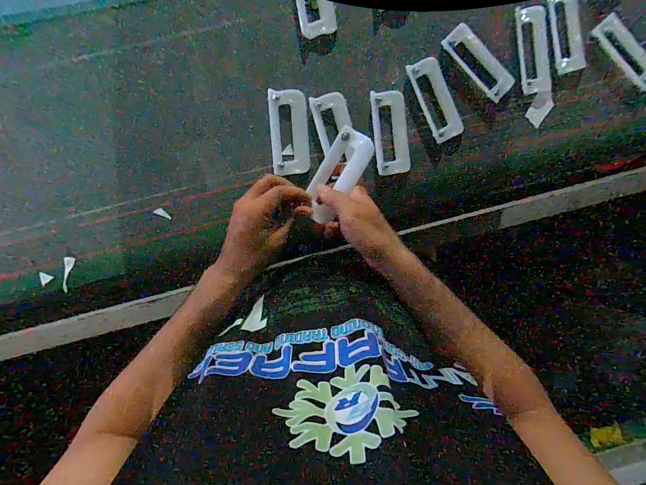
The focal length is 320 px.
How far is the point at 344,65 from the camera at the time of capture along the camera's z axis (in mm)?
487

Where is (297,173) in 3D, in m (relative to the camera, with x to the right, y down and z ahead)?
(-0.039, -0.106, 0.494)

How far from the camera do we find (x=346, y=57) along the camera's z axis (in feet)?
1.598

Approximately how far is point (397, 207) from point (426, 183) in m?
0.061

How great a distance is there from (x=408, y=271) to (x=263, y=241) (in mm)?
178

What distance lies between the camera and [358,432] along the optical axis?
22.5 cm

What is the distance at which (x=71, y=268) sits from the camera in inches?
19.52

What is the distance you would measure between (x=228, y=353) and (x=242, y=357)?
18mm

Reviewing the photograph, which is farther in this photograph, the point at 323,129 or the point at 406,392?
the point at 323,129

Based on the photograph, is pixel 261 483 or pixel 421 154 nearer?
pixel 261 483

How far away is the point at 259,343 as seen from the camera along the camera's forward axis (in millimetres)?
342

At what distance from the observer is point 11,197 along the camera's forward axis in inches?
17.78

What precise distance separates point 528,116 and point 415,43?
208 mm

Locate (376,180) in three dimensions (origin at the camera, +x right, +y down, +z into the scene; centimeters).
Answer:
(8.2, -9.4, 49.2)

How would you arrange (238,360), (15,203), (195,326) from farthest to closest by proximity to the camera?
1. (15,203)
2. (195,326)
3. (238,360)

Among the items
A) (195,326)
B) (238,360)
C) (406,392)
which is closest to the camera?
(406,392)

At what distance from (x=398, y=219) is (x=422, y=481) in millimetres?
346

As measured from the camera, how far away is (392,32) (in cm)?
48.2

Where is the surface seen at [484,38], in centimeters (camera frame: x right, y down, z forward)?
(24.0, -30.2, 48.1)

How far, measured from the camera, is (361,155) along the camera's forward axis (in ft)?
1.322

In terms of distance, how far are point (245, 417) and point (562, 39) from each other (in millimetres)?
646

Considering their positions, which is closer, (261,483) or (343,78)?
(261,483)

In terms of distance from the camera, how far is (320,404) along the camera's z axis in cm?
25.5
